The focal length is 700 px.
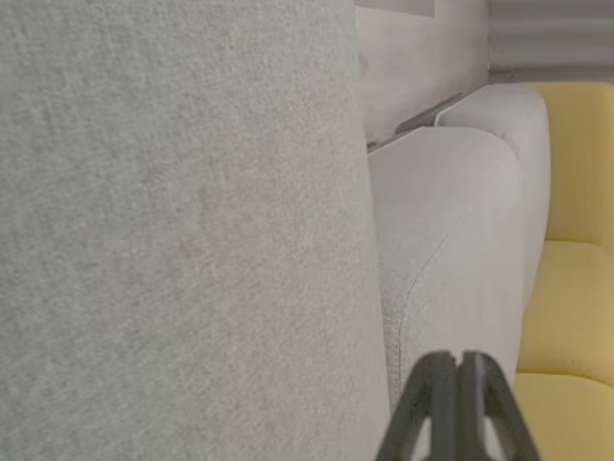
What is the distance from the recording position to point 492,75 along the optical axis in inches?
134.88

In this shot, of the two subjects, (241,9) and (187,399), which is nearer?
(187,399)

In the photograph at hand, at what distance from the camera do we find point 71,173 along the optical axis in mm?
162

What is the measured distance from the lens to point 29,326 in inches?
5.89

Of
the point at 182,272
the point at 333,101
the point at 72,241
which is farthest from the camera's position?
the point at 333,101

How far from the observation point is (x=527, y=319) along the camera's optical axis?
1917 millimetres

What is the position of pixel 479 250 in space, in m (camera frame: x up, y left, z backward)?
(-0.025, -0.230, -0.921)

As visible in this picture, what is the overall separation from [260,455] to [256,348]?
0.04 metres

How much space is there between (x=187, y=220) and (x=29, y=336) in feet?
0.20

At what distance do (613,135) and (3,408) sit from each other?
2.75m

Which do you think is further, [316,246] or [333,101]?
[333,101]

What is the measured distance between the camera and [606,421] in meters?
1.41

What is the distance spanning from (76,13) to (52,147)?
30mm

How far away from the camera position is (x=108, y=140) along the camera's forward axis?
0.569 feet

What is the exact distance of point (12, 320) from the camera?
0.479 feet

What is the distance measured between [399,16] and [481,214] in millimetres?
991

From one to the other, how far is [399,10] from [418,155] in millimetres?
784

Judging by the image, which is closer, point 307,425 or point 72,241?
point 72,241

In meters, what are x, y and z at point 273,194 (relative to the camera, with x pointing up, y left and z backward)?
(0.012, 0.011, -0.251)

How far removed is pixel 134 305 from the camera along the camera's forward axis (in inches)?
7.02

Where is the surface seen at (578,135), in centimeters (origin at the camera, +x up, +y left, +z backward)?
(37.1, -103.0, -259.8)

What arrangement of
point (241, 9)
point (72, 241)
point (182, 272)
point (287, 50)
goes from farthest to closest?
point (287, 50), point (241, 9), point (182, 272), point (72, 241)

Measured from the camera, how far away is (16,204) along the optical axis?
148mm
